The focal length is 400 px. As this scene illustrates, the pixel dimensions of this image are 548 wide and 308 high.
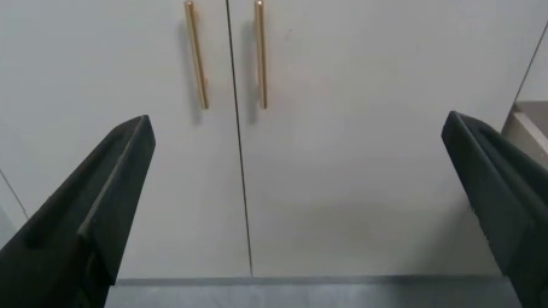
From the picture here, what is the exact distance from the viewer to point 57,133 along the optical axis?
0.552 meters

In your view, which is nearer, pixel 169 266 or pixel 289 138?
pixel 289 138

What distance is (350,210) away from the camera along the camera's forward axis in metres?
0.678

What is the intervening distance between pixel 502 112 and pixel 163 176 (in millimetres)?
503

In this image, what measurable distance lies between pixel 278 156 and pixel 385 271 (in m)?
0.387

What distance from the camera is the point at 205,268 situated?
791mm

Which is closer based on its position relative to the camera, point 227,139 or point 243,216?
point 227,139

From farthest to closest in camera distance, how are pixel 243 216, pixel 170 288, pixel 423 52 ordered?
pixel 170 288 > pixel 243 216 > pixel 423 52

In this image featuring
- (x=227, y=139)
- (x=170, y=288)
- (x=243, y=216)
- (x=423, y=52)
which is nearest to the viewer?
(x=423, y=52)

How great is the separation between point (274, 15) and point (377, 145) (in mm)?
249

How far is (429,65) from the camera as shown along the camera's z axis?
492mm

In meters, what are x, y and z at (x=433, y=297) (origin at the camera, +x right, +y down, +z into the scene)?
(0.355, 0.320, 0.886)

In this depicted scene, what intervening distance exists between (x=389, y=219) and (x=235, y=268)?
0.317m

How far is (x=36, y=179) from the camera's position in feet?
2.006

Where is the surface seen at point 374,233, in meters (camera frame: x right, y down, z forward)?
(0.181, 0.144, 0.721)

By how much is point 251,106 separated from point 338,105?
0.383 feet

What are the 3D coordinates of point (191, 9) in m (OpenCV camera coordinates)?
(-0.090, -0.156, 0.417)

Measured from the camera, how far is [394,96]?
1.710 feet

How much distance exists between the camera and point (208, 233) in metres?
0.714

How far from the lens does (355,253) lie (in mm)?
762

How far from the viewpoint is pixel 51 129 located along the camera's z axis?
21.60 inches

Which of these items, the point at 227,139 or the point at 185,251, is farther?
the point at 185,251

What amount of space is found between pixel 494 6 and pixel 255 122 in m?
0.321
